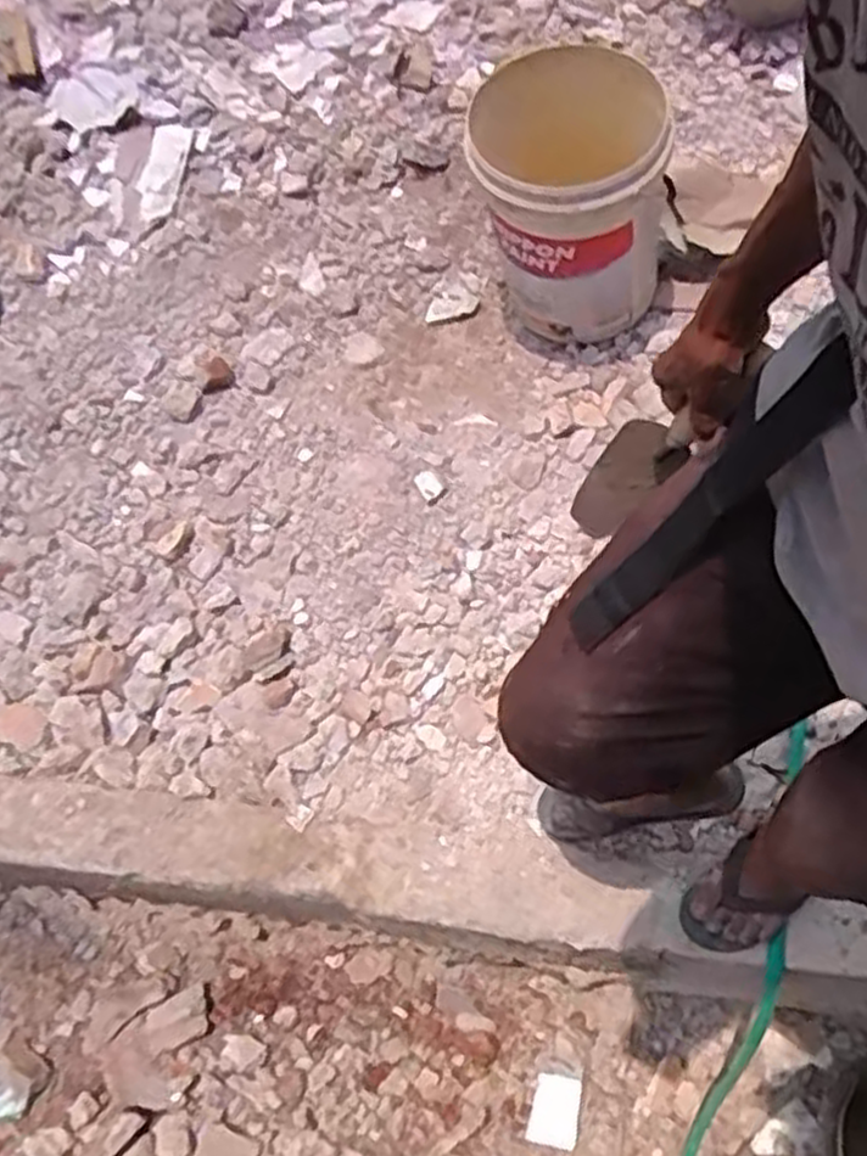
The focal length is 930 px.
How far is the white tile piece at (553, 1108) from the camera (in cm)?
150.1
